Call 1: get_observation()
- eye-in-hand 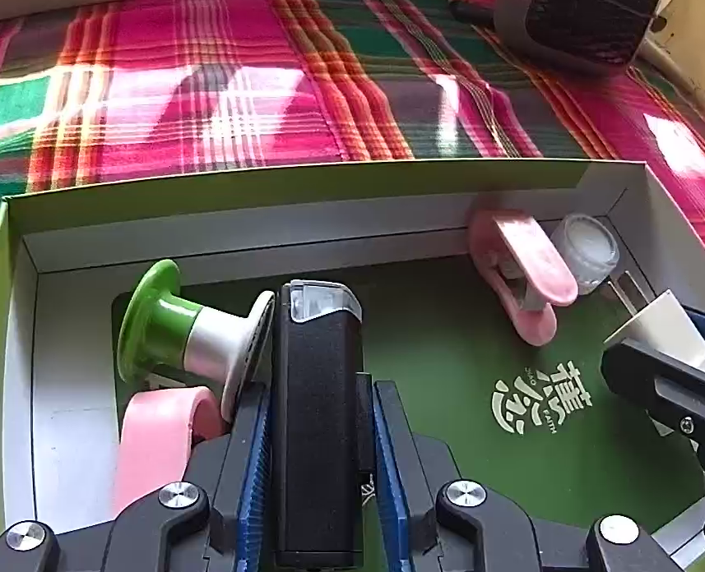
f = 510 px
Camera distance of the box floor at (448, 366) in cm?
15.6 centimetres
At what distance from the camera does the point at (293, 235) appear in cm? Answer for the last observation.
16.0 centimetres
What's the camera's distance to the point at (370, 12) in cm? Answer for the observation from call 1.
30.4 centimetres
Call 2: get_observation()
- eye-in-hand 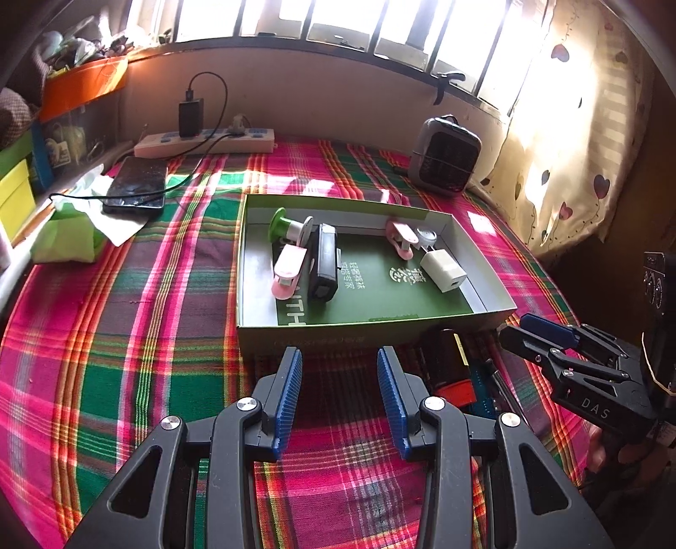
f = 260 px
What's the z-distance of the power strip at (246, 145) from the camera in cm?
36.9 centimetres
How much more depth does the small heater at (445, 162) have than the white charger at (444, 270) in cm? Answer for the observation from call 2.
14.3 centimetres
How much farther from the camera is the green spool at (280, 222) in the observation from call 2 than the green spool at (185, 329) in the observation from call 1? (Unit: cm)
10.7 centimetres
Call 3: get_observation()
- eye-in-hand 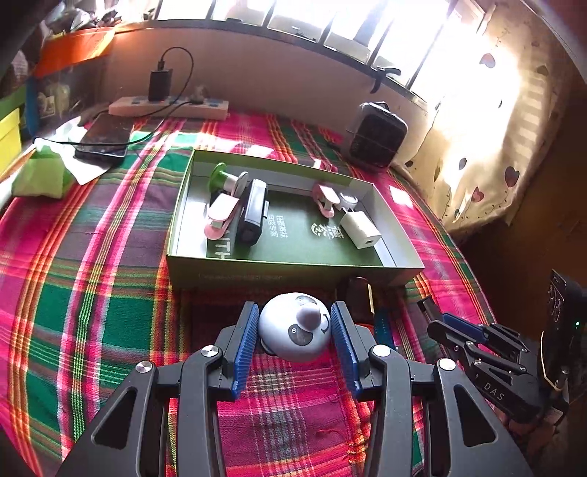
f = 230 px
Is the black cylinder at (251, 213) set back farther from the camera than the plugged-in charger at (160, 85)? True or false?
False
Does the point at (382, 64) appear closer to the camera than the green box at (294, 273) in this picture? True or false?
False
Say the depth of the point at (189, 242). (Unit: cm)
17.7 centimetres
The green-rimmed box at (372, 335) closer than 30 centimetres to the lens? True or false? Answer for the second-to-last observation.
True
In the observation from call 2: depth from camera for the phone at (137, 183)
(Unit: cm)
23.1 centimetres
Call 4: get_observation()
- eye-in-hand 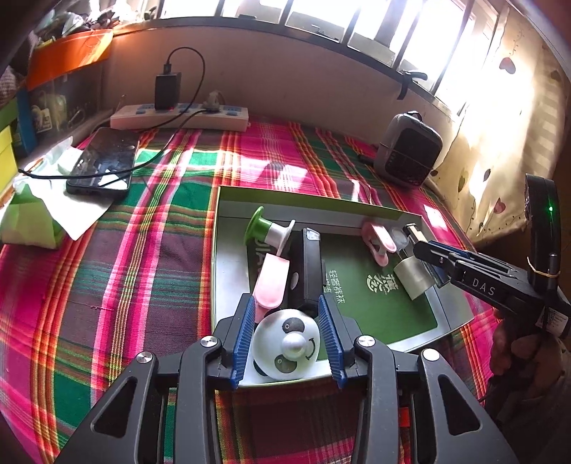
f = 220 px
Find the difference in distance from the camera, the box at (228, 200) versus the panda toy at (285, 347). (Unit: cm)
7.0 centimetres
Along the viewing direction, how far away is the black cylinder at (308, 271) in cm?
14.9 centimetres
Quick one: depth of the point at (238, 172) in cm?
25.1 centimetres
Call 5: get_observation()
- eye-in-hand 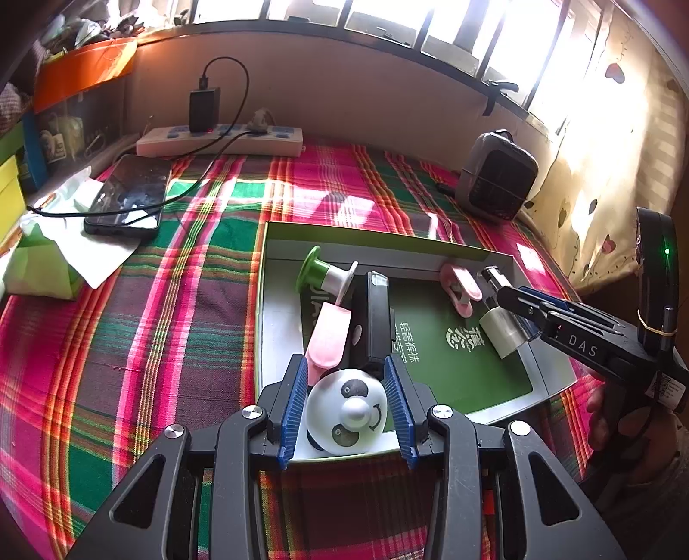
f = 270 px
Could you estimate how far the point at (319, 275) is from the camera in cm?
16.6 centimetres
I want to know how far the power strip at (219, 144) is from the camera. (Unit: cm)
29.5 centimetres
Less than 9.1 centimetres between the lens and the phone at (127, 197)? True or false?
False
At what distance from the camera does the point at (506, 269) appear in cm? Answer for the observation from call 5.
24.6 centimetres
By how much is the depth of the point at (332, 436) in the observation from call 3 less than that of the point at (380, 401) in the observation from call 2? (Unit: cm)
4.7 centimetres
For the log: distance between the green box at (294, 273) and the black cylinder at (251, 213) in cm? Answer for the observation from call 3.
6.4 centimetres
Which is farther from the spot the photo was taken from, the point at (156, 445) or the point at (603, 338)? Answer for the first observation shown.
The point at (603, 338)
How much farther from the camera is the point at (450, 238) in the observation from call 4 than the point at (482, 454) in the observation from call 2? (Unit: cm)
26.0 centimetres
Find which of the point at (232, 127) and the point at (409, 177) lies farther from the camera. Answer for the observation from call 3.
The point at (409, 177)
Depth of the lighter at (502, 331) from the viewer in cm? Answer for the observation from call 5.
18.7 centimetres
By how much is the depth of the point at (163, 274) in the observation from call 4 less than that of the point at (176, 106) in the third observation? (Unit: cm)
18.1 centimetres
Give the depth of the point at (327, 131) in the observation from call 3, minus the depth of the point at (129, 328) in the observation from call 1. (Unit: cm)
42.4 centimetres
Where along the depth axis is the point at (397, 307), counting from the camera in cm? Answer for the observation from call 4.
18.3 centimetres
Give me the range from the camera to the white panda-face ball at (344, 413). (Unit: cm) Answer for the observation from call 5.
11.3 centimetres
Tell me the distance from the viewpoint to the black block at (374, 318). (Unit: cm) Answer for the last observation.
15.2 centimetres
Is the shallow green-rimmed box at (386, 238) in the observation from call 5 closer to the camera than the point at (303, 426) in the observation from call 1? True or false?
False
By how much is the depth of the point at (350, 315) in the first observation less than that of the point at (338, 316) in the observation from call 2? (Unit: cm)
7.9 centimetres
